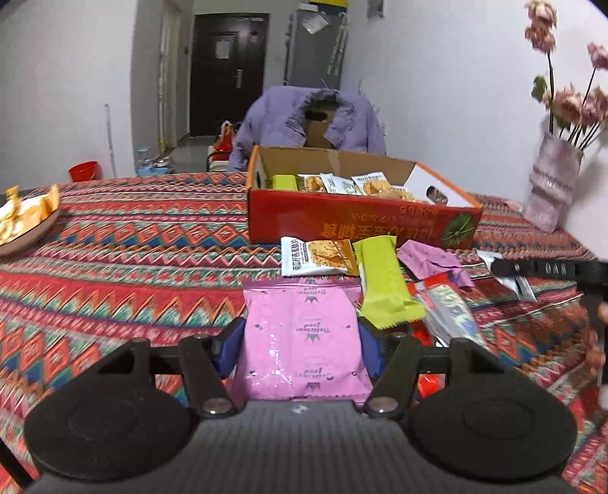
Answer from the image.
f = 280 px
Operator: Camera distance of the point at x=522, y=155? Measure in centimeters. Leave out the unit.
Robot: 69.1
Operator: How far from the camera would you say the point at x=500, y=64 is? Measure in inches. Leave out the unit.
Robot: 26.7
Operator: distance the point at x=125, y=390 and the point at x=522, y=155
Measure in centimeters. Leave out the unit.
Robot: 106.6
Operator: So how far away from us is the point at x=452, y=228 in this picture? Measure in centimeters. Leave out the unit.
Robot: 35.6
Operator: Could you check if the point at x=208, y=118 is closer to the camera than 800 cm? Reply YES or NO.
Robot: YES.
